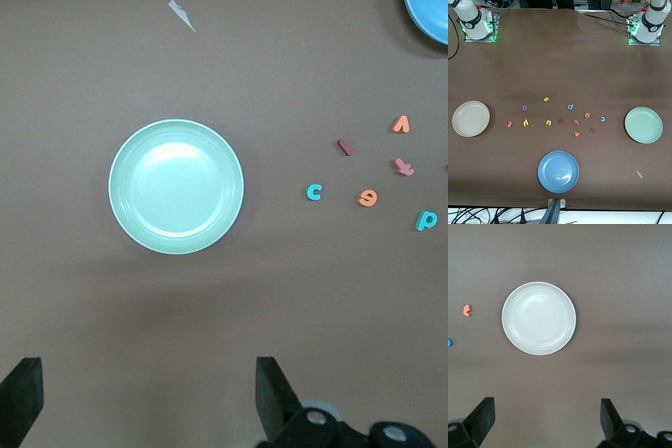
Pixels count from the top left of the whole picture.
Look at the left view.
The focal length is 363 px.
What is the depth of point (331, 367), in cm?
60.3
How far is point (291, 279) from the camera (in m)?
0.578
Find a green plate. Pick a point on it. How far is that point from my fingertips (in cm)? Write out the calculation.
Where the fingertips would meet: pixel (150, 365), depth ≈ 16.4 cm
Green plate: pixel (176, 185), depth ≈ 54.9 cm
Ahead = object depth - fingertip depth = 54.9 - 16.4 = 38.5 cm
Right of the fingertips ≈ 1.6 cm
Down from the fingertips ≈ -12.7 cm
Distance = sqrt(ahead^2 + right^2 + down^2) = sqrt(38.5^2 + 1.6^2 + (-12.7)^2) = 40.6 cm
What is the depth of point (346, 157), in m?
0.547
